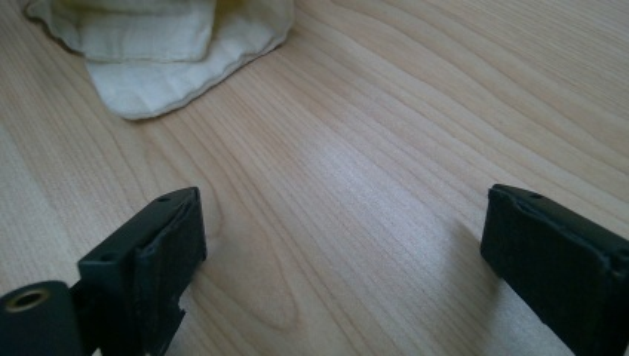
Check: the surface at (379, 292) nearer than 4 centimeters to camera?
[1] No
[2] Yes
1
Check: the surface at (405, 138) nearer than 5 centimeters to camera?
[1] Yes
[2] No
2
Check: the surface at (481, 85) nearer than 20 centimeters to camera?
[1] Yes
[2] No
1
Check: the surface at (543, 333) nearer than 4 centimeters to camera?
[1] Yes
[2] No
2
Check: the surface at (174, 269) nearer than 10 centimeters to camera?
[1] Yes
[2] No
1
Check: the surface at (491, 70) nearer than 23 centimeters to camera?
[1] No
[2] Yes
2
